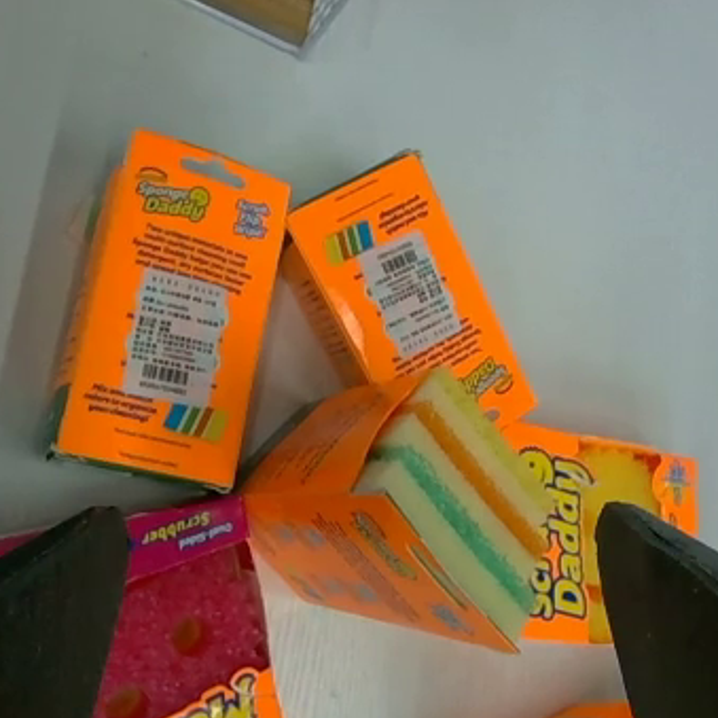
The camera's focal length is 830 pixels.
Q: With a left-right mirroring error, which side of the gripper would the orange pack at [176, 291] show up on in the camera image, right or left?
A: right
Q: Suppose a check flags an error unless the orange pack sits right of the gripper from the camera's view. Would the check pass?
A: no
